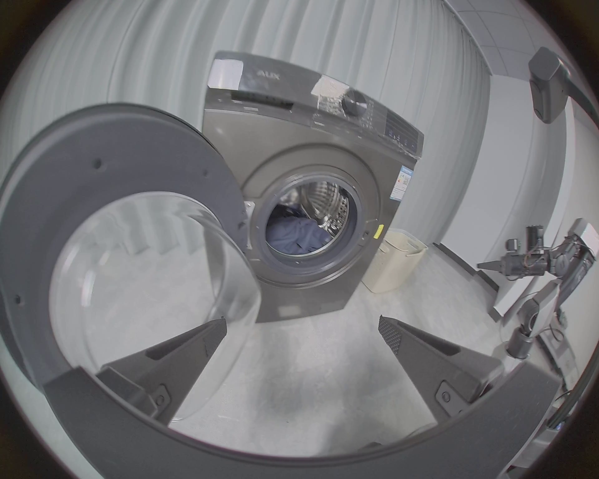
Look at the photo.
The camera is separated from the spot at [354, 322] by 73.6 cm.
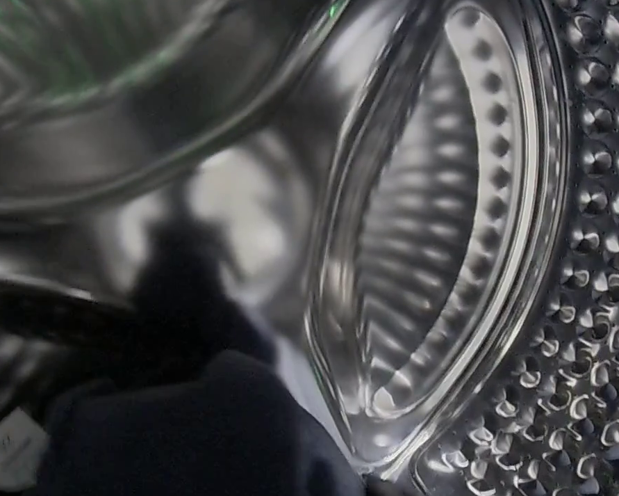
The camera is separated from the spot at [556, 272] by 24.5 cm.
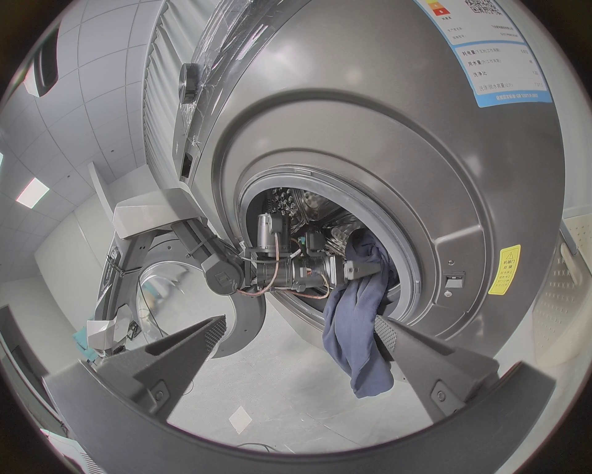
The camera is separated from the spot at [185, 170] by 31.5 cm.
